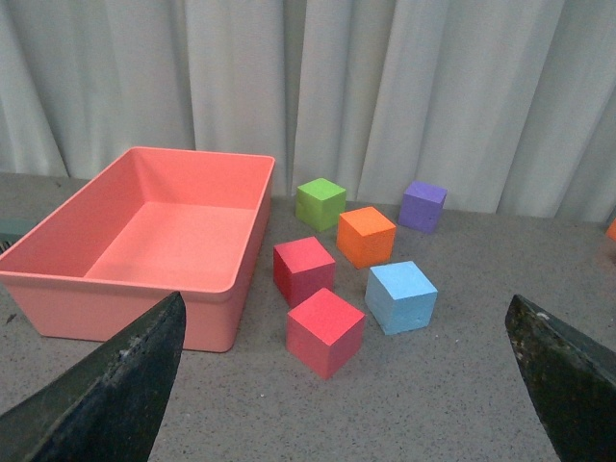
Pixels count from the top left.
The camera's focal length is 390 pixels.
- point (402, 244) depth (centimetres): 62
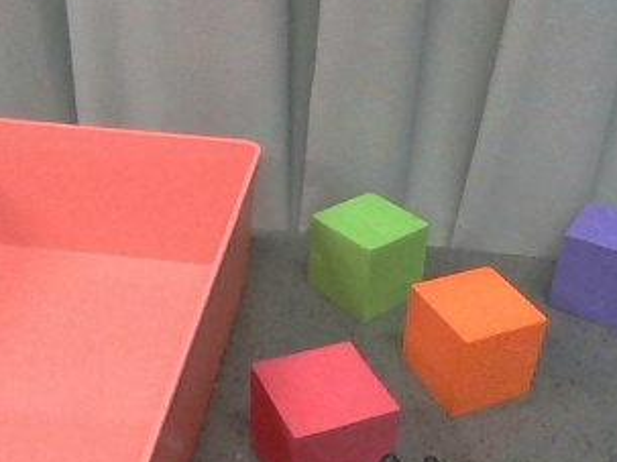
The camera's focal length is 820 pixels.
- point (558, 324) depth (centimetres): 58
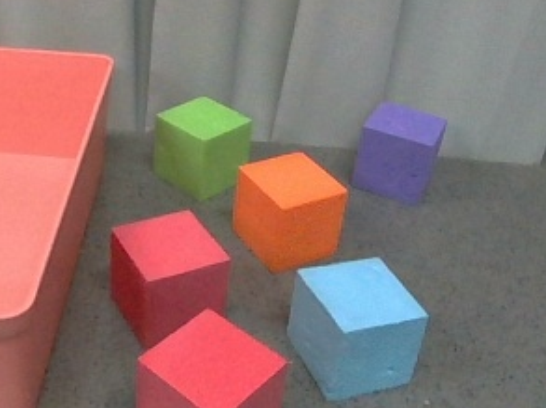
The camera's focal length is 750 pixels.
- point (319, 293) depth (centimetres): 46
